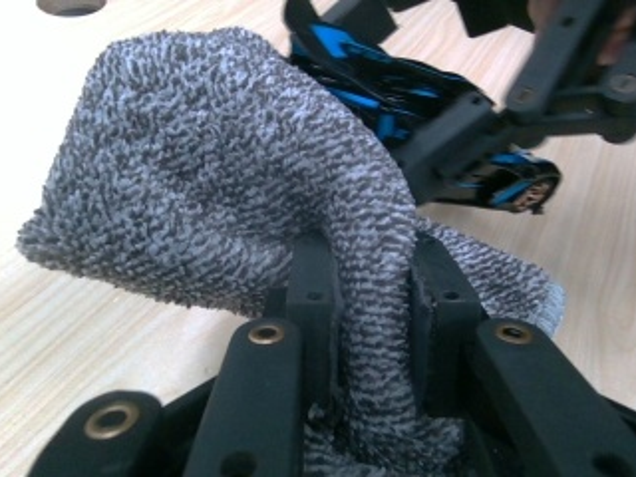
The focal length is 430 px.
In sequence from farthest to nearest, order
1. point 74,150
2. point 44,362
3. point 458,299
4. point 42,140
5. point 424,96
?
point 42,140 > point 44,362 > point 424,96 > point 74,150 > point 458,299

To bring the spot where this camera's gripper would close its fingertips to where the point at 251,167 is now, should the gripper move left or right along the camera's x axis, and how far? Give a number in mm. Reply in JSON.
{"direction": "left", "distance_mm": 26}

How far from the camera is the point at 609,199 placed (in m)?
0.283

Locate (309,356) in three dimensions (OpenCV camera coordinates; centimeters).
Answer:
(-0.2, 2.0, 7.5)

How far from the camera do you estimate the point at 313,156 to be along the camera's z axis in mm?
93

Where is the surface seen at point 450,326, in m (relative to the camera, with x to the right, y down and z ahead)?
(0.022, 0.015, 0.073)

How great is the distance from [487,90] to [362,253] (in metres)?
0.310

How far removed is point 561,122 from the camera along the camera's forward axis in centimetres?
11.5

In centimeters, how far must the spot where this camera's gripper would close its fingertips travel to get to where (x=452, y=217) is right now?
16.1

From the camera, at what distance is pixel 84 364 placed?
18.2 centimetres

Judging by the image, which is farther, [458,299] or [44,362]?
[44,362]

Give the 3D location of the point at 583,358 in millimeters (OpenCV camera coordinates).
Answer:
(132, 60, 212)

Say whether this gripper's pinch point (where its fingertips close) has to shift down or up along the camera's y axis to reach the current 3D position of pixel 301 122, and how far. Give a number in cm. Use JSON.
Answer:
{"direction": "up", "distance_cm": 3.3}

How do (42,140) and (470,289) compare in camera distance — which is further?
(42,140)

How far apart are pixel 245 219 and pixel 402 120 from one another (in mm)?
79

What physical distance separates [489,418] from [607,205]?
27.2cm

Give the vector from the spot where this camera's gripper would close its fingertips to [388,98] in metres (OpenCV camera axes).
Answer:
(0.013, -0.057, 0.037)

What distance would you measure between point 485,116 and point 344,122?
49mm

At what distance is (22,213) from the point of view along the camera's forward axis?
0.728 feet

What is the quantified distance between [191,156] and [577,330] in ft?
0.708

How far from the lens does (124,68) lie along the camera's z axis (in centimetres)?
9.1

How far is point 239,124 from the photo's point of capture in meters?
0.093

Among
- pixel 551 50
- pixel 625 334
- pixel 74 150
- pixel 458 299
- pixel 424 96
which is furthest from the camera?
pixel 625 334

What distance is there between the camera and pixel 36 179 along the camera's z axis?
23.6 cm

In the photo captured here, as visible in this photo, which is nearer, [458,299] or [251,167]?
[458,299]

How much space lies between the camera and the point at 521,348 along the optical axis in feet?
0.215

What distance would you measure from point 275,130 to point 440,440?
71 mm
